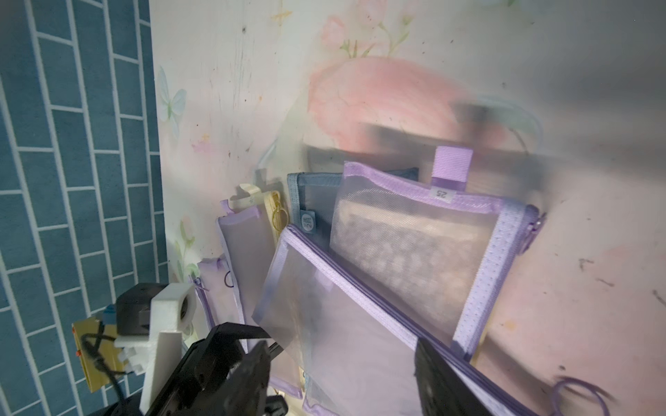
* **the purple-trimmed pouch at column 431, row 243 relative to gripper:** right: 6.3 centimeters, up: 0.1 centimeters, forward: 7.0 centimeters
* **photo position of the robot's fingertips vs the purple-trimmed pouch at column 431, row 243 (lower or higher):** lower
